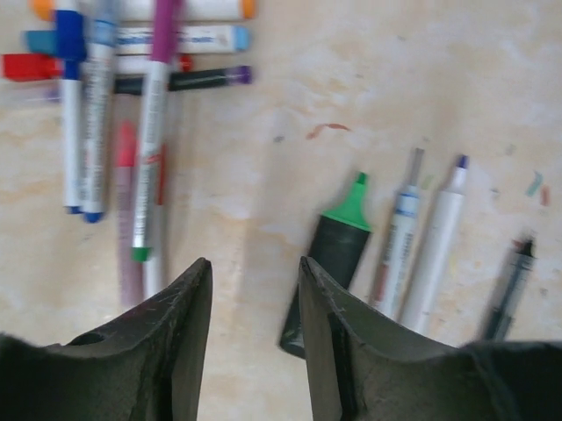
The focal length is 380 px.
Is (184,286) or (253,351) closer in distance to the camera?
(184,286)

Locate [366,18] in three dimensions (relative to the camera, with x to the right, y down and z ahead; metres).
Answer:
(0.045, -0.101, 0.201)

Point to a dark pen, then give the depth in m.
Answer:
[508,290], 0.195 m

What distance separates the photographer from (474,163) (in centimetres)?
19.9

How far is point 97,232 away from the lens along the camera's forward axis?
210 millimetres

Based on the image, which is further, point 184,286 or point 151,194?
point 151,194

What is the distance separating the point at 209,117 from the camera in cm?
20.6

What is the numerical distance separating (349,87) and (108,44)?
0.411ft

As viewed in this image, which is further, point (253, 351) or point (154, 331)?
point (253, 351)

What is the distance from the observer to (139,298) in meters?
0.206

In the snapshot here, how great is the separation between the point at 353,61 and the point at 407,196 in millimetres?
76

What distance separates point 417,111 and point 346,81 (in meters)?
0.040

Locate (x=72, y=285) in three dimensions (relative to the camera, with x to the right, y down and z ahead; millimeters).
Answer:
(-120, 43, 211)

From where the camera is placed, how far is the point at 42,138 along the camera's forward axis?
0.211 metres

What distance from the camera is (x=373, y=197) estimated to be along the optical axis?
202 mm

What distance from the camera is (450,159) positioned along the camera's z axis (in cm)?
19.9

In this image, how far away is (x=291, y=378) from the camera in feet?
0.673

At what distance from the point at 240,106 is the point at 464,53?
12.0 cm
